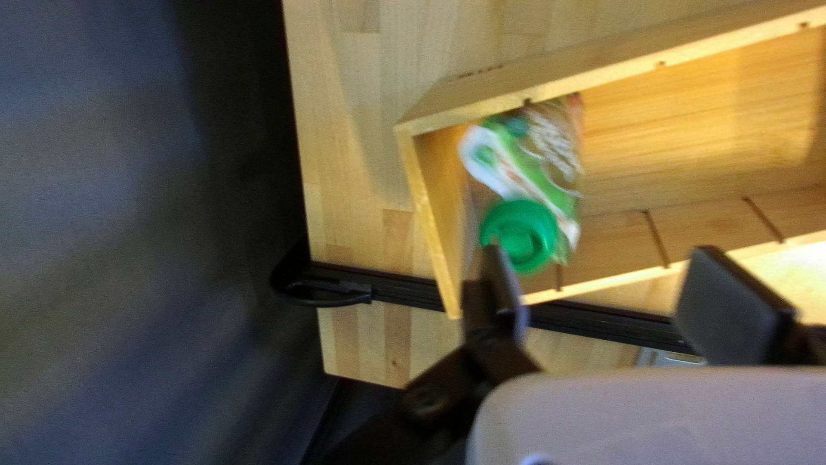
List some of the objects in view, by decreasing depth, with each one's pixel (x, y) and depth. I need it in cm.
1. wooden box: [710, 128]; 29.0 cm
2. green plastic food bag: [527, 155]; 21.9 cm
3. green plastic lid: [526, 230]; 18.4 cm

